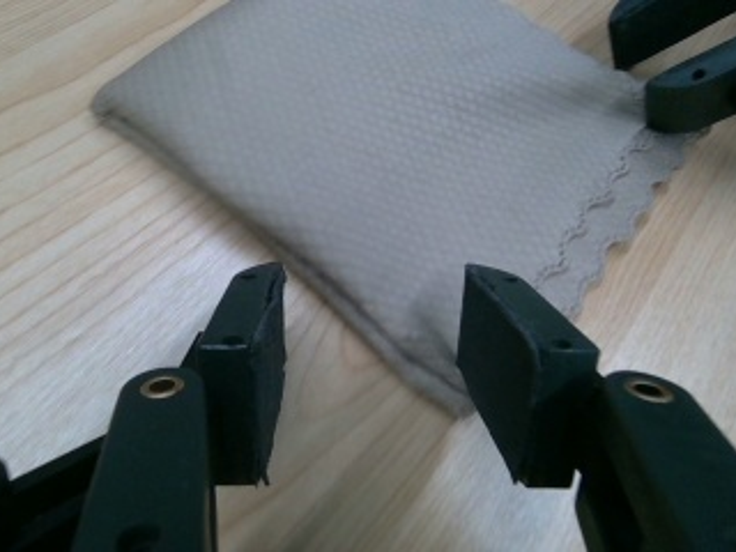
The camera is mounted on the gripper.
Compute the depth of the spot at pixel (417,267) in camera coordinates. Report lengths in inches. Its depth is about 4 inches.
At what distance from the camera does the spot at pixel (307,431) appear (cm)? 10 centimeters from the camera.
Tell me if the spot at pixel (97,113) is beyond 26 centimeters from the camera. nope
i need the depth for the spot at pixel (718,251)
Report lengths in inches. The depth is 6 inches.
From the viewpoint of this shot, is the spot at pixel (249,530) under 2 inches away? nope
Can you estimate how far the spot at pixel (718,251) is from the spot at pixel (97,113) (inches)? My estimate is 7 inches.
